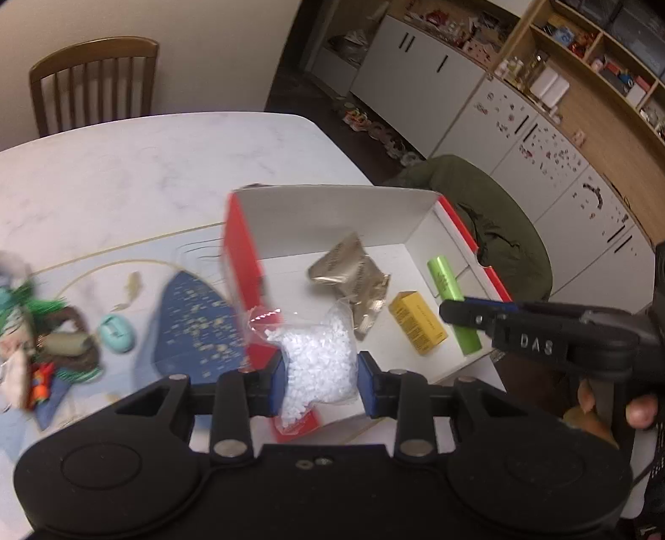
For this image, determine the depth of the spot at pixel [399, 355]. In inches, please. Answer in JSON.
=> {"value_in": 13.6}
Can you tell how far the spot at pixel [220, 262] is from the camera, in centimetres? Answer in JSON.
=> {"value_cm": 33.3}
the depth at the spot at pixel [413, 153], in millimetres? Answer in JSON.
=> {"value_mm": 2116}
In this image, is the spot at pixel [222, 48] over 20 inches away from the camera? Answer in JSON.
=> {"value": true}
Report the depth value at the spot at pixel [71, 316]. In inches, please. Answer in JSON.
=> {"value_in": 8.5}
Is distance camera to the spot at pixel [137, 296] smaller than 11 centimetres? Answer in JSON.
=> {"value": false}
